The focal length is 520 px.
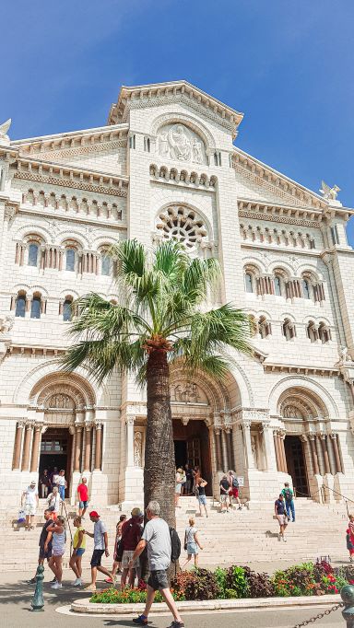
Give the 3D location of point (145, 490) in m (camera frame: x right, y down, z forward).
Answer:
(-0.75, 4.14, 12.27)

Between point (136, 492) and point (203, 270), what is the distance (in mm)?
10939

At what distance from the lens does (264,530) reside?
19.5 m

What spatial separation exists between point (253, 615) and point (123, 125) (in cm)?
2583

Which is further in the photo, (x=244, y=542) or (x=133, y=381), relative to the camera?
(x=133, y=381)

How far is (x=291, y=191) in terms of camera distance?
1292 inches

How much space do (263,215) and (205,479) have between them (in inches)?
611

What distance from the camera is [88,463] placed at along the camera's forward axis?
22859 millimetres

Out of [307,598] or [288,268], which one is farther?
[288,268]

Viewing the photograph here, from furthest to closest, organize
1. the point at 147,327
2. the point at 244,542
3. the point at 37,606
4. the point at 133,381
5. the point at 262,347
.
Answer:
the point at 262,347 > the point at 133,381 > the point at 244,542 > the point at 147,327 > the point at 37,606

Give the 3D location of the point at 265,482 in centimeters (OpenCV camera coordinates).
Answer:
(391, 751, 2323)

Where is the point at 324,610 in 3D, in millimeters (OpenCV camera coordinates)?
(2766, 5542, 9789)

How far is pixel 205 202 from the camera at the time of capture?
29859mm

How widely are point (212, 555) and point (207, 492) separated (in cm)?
805

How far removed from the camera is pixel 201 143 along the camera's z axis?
31.4 metres

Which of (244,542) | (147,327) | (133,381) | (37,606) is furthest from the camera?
(133,381)

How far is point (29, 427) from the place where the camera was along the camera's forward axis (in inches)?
875

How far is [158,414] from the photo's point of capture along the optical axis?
12.9m

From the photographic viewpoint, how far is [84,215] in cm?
2705

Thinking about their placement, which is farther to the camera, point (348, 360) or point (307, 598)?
point (348, 360)

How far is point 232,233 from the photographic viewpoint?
29.2m

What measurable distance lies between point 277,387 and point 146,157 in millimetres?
14375

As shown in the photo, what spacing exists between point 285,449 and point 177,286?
17.9 meters
